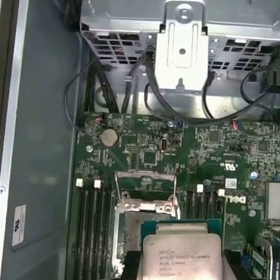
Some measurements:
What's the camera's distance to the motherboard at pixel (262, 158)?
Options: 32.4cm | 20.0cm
32.4cm
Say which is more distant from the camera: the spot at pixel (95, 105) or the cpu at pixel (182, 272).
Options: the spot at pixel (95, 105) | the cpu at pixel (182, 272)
the spot at pixel (95, 105)
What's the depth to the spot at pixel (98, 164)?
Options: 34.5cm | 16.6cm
34.5cm
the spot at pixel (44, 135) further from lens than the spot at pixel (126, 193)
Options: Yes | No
No
